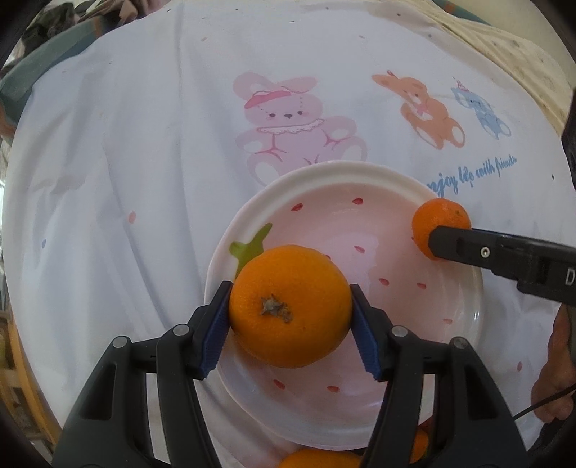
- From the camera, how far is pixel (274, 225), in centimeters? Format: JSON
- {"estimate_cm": 14.7}
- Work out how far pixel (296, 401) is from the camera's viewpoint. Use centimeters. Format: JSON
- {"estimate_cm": 10.8}
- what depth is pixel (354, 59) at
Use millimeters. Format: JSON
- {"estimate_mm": 230}
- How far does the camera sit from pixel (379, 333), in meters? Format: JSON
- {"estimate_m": 0.074}
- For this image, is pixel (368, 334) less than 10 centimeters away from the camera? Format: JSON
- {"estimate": true}
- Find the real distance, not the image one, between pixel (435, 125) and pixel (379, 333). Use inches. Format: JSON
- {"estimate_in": 9.6}
